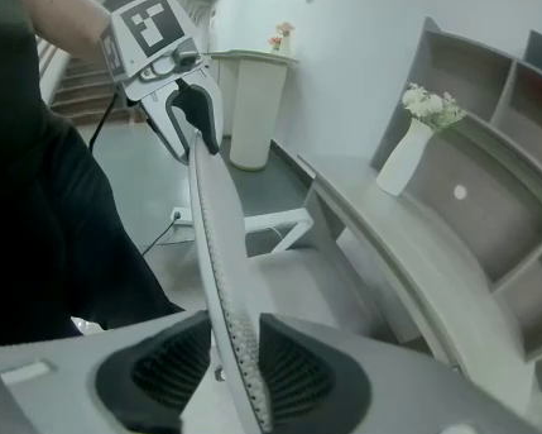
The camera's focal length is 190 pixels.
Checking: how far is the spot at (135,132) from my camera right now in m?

1.533

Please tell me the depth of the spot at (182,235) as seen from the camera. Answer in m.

0.812

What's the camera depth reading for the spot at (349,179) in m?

0.596

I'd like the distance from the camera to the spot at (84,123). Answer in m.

1.538

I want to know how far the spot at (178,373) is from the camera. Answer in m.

0.066

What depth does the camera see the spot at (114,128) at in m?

1.541

